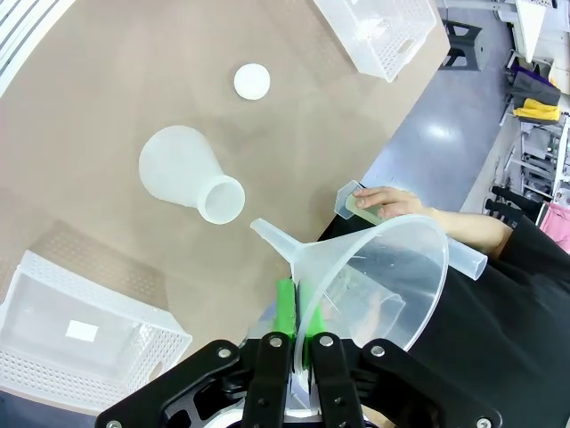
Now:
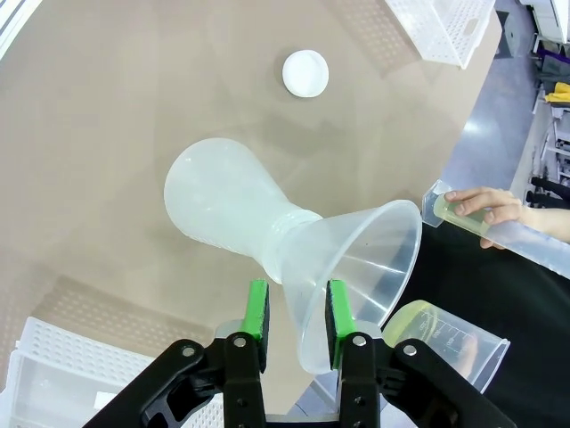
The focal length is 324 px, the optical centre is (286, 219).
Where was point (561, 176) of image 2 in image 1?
[525, 188]
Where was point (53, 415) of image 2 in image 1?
[32, 342]
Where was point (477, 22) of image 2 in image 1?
[412, 42]
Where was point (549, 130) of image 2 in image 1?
[515, 143]
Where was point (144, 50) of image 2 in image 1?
[134, 58]
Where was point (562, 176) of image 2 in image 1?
[526, 189]
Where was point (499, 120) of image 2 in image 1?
[463, 129]
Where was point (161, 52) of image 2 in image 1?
[146, 60]
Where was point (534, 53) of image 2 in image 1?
[508, 69]
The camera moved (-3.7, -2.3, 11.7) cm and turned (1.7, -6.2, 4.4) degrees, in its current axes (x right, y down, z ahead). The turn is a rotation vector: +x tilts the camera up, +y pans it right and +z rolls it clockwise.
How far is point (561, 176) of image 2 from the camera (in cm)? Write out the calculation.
Match in image 1: (525, 188)
Lens distortion: too large to triangulate
Estimated depth ≈ 448.5 cm
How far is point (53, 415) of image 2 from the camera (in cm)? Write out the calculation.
Match in image 1: (32, 342)
Lens distortion: too large to triangulate
Estimated depth ≈ 28.6 cm
